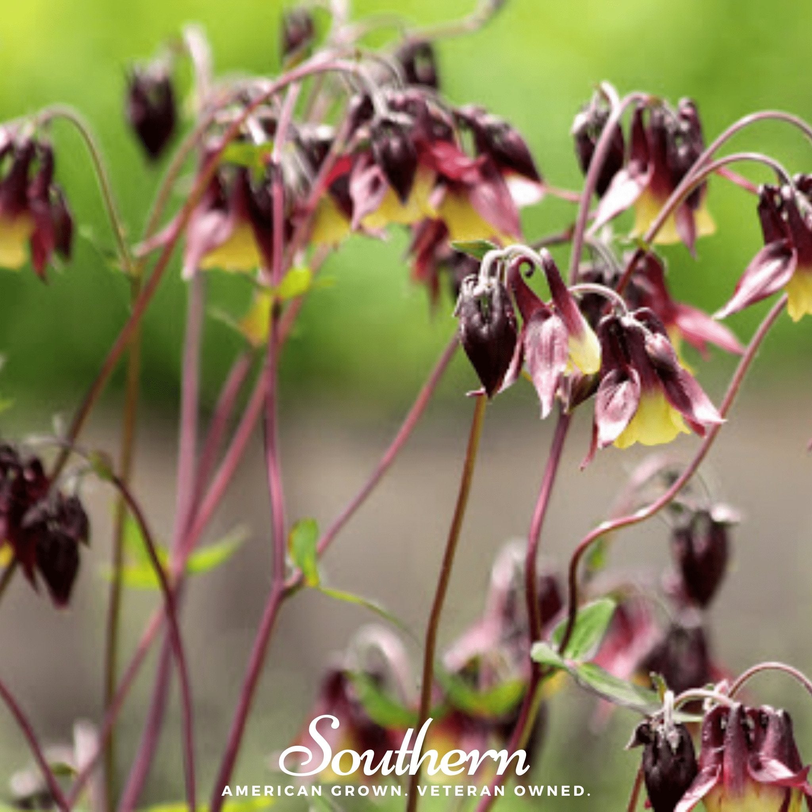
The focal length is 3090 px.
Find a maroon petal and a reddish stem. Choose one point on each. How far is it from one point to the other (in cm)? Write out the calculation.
Maroon petal: at (546, 357), depth ~ 72.1 cm
Reddish stem: at (678, 482), depth ~ 80.4 cm
Difference across the image ~ 4.9 cm
Depth difference = 80.4 - 72.1 = 8.3 cm
Total distance = sqrt(difference across the image**2 + depth difference**2) = sqrt(4.9**2 + 8.3**2) = 9.6 cm
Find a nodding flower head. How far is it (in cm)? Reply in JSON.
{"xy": [550, 335], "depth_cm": 72.2}
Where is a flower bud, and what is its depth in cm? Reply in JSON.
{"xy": [486, 330], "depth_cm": 71.8}
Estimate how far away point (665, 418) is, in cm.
73.7
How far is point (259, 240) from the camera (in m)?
0.872
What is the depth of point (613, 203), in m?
0.818
